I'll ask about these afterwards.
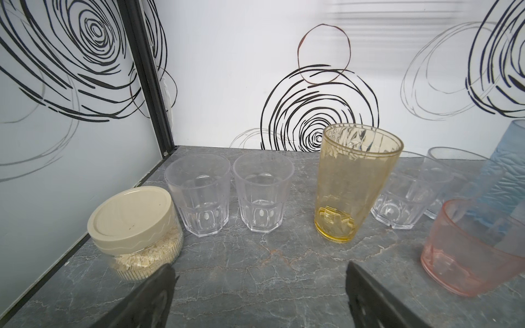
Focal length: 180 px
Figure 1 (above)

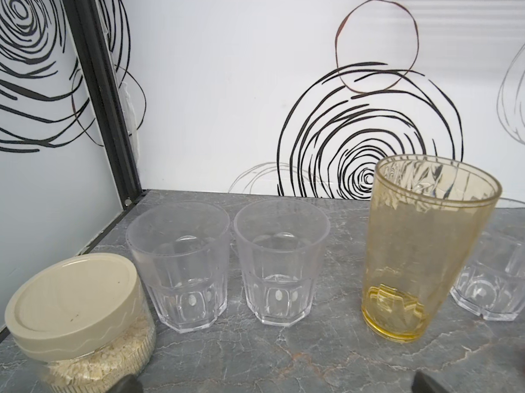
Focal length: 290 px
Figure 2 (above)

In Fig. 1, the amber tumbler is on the right.
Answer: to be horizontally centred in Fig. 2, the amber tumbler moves left.
